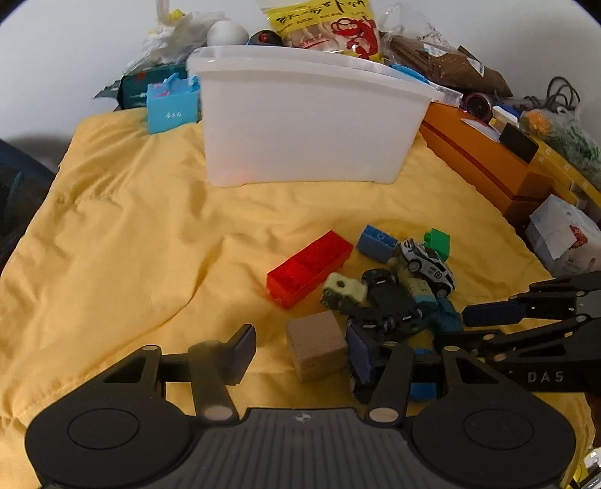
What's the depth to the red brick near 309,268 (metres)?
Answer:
0.196 metres.
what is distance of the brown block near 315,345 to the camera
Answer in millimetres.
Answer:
149 millimetres.
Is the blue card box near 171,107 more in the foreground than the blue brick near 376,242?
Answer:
No.
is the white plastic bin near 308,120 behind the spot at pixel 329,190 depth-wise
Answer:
No.
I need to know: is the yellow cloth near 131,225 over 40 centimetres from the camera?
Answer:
No.
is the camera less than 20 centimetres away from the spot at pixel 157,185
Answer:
No.
